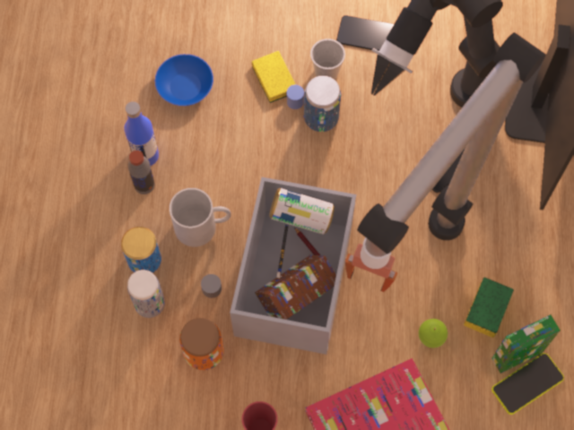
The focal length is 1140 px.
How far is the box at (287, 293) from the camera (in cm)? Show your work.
True size ~ 16.3 cm
Edges: (264, 309), (330, 265)
Size in pixels = sqrt((330 - 264)**2 + (309 - 265)**2) = 79 px
Depth = focal length * true size / size in pixels = 1140 * 16.3 / 79 = 235.2 cm
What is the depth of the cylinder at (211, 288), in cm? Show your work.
True size ~ 5.0 cm
Edges: (211, 274), (211, 297)
Size in pixels = 297 - 274 = 23 px
Depth = focal length * true size / size in pixels = 1140 * 5.0 / 23 = 247.8 cm
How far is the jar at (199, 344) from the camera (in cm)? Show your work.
True size ~ 8.3 cm
Edges: (182, 350), (221, 337)
Size in pixels = sqrt((221 - 182)**2 + (350 - 337)**2) = 41 px
Depth = focal length * true size / size in pixels = 1140 * 8.3 / 41 = 230.8 cm
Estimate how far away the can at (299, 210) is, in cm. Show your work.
True size ~ 12.5 cm
Edges: (273, 202), (331, 220)
Size in pixels = sqrt((331 - 273)**2 + (220 - 202)**2) = 61 px
Depth = focal length * true size / size in pixels = 1140 * 12.5 / 61 = 233.6 cm
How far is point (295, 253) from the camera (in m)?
2.48
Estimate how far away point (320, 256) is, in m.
2.33
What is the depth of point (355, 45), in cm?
266.4
